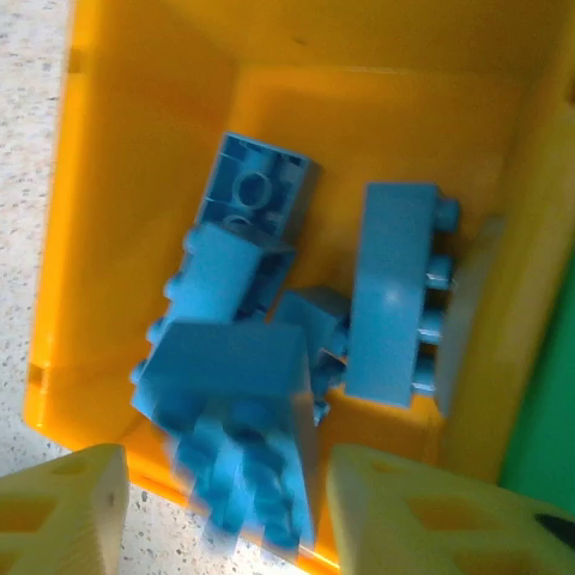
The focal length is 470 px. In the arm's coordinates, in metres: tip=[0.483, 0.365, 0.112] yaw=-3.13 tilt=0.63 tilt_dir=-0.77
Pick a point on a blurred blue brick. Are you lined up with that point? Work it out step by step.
Blurred blue brick: at (236, 431)
Where the gripper would land, going straight down: (226, 466)
Gap right in the picture ≈ 0.005 m
Gap up in the picture ≈ 0.010 m
Picture right, in the arm's axes = (cos(yaw), sin(yaw)) = (cos(-3.13), sin(-3.13)) = (-1.000, -0.012)
Picture up, in the arm's axes = (-sin(yaw), cos(yaw)) = (0.012, -1.000)
Move = gap right × picture right + gap up × picture up = 0.005 × (-1.000, -0.012) + 0.010 × (0.012, -1.000) = (-0.005, -0.010) m
Goal = tip + move = (0.483, 0.365) + (-0.005, -0.010) = (0.478, 0.355) m
Distance to move = √((-0.005)² + (-0.010)²) = 0.011 m
Lined up (within 0.02 m)? 0.011 < 0.02, so yes
